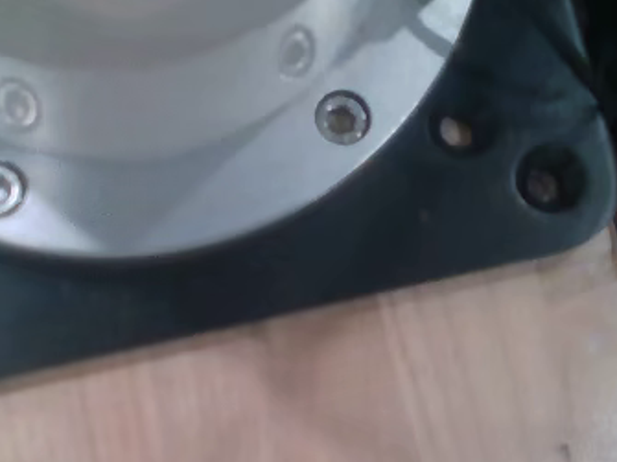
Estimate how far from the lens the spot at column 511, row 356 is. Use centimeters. Approximately 18.9 centimeters.
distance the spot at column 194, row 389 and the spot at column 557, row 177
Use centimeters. Approximately 7.1 centimeters.
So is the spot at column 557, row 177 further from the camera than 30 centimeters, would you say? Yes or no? No.
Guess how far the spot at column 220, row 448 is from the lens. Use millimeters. Approximately 181 millimeters.
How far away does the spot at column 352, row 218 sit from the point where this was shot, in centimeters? Approximately 18.6 centimeters.
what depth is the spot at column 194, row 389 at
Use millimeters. Approximately 182 millimeters.
